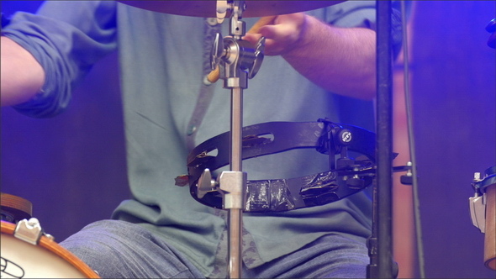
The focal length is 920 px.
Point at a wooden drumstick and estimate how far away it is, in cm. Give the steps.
Pixel: (252, 29)
Opposite edges: (207, 81), (271, 15)
Size in the image = sqrt((271 - 207)^2 + (81 - 15)^2) = 92 px
Real size: about 13.0 cm
Distance from the camera = focal length * real size / size in the image = 920 * 13.0 / 92 = 130.0 cm
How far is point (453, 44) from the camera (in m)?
1.824
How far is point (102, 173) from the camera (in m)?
1.876
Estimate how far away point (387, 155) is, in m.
1.159
